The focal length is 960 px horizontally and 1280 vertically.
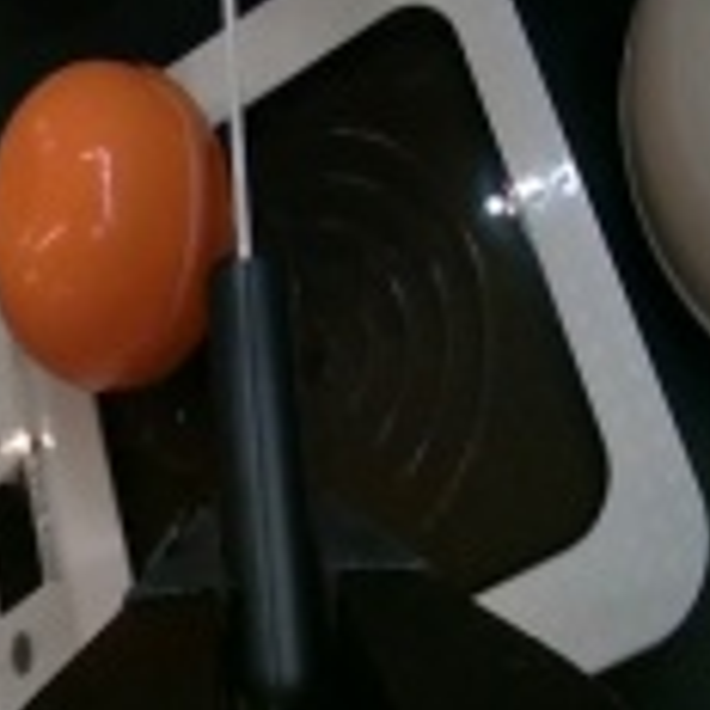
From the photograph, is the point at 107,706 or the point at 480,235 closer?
the point at 107,706

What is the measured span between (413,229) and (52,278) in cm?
8.8

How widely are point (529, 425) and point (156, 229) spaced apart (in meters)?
0.09

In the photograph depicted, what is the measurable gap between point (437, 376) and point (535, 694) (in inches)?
5.61

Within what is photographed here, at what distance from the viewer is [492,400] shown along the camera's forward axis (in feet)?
0.73

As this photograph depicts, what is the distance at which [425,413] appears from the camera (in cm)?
22.7

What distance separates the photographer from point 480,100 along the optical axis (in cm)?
24.4

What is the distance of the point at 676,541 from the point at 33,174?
148mm

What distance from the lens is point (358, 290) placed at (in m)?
0.24

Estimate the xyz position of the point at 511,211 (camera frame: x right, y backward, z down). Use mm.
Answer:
(36, -235, -25)

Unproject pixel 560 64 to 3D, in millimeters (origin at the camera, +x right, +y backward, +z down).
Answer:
(54, -272, -58)

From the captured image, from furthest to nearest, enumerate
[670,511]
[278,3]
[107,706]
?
[278,3], [670,511], [107,706]

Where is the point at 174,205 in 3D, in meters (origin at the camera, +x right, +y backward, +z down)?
(-0.040, -0.211, -0.025)

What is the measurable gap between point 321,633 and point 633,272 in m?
0.17

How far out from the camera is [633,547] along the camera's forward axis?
206 mm

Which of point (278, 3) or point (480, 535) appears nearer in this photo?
point (480, 535)

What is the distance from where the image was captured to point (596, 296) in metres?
0.22

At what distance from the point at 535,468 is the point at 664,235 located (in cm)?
5.4

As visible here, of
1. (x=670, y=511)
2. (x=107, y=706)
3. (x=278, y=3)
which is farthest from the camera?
(x=278, y=3)

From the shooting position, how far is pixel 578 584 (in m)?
0.21

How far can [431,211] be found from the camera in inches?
9.47

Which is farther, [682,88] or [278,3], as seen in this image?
[278,3]

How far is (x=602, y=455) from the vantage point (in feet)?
0.70
